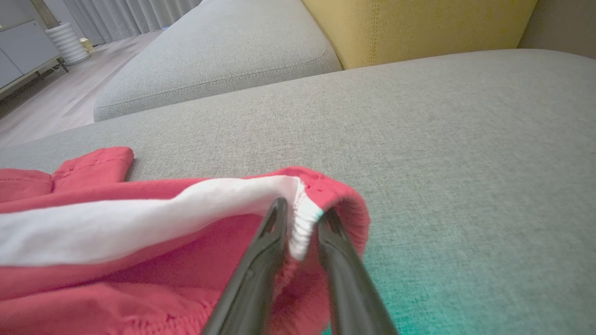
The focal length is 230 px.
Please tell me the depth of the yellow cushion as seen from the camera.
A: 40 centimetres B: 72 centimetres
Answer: A
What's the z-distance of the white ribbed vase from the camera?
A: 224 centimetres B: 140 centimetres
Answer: A
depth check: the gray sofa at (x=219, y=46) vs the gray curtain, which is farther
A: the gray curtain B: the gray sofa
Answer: A
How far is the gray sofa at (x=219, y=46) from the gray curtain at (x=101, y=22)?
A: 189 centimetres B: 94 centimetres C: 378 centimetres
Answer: C
